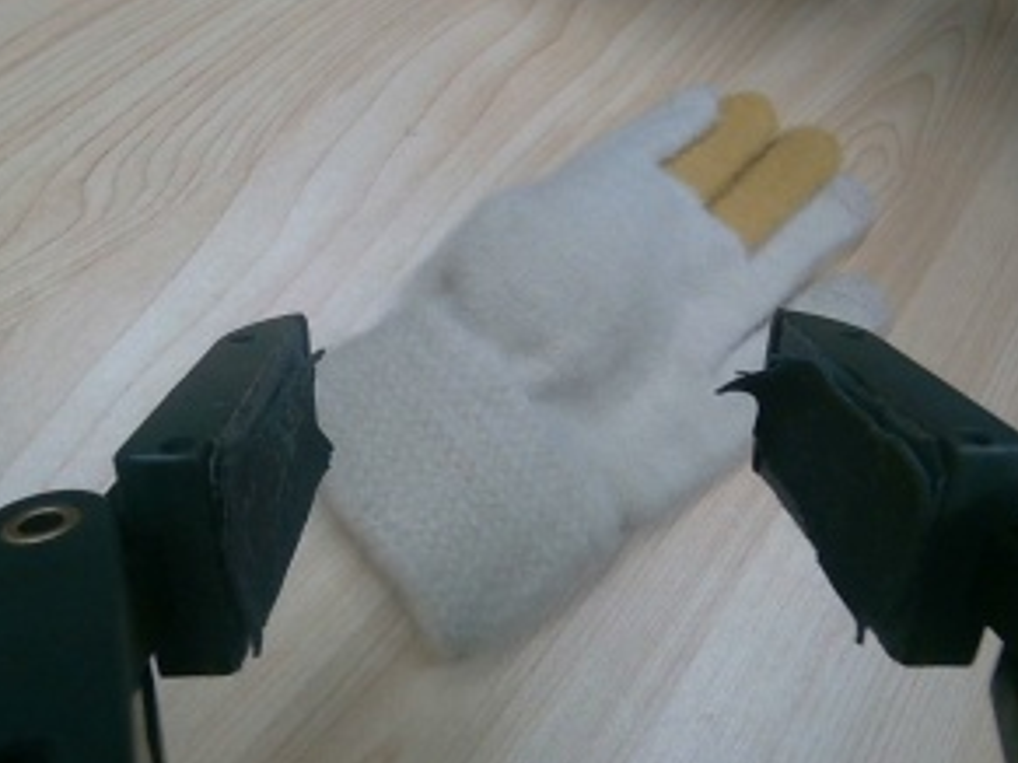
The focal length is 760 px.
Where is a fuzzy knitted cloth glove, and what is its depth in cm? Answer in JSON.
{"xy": [529, 421], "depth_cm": 17.8}
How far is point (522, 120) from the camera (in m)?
0.245
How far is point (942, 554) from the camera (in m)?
0.074
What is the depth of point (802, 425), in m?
0.094
